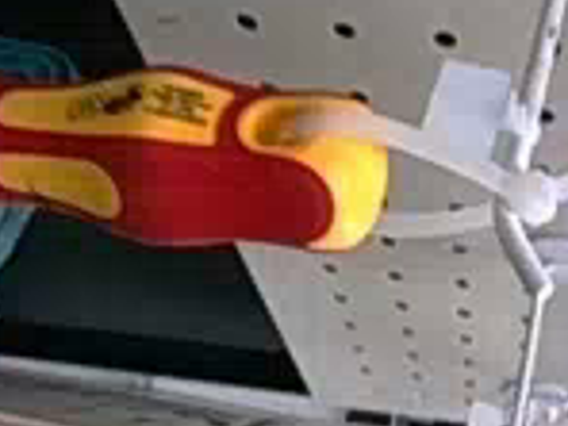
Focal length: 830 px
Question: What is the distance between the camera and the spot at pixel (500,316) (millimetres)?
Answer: 373 millimetres

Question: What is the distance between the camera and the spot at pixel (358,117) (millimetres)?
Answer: 131 millimetres

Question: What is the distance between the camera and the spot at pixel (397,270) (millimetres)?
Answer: 359 millimetres

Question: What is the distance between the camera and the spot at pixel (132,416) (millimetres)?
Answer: 281 millimetres

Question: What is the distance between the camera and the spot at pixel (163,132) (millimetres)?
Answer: 139 millimetres

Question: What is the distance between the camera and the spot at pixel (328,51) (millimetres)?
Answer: 249 millimetres

